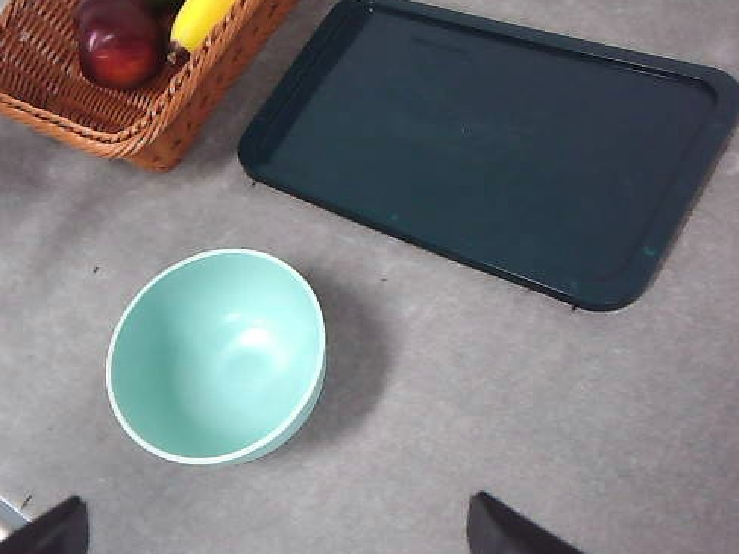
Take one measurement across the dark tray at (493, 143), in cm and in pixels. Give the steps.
True size ≈ 26.9 cm
Edges: (299, 54), (693, 206)
Apparent size = √((693 − 299)² + (206 − 54)²) = 422 px
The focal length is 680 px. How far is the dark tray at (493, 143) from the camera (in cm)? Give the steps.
Distance from the camera = focal length × true size ÷ apparent size = 680 × 26.9 ÷ 422 = 43.3 cm
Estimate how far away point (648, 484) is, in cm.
31.7
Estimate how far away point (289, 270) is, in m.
0.346
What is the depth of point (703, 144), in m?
0.368
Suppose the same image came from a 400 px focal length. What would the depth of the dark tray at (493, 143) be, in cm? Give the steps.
Distance from the camera = focal length × true size ÷ apparent size = 400 × 26.9 ÷ 422 = 25.5 cm
